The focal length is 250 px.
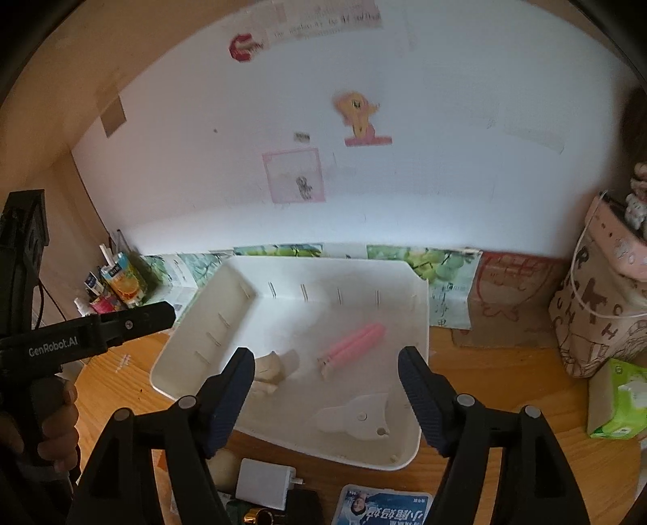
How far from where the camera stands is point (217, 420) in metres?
0.068

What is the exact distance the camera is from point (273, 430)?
26.0cm

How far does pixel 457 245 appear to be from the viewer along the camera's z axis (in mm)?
288

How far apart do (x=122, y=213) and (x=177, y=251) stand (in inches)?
6.95

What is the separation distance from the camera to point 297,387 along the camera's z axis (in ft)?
0.983

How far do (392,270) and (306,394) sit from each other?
0.193 meters

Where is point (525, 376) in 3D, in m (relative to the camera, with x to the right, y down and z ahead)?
(0.262, 0.121, 0.239)

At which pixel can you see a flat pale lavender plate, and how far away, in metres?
(356, 416), 0.247 metres

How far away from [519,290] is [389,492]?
332mm

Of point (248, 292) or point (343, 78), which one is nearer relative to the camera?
point (343, 78)

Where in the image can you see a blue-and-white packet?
(382,509)

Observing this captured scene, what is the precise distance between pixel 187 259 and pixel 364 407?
0.408m

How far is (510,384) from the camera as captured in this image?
24.0 cm

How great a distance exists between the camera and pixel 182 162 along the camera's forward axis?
28.7 cm

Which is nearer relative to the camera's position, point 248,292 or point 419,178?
point 419,178

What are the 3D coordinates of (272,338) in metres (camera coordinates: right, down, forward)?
(-0.083, 0.079, 0.363)

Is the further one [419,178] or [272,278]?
[272,278]

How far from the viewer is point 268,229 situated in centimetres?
34.4

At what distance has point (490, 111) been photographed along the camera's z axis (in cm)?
16.4
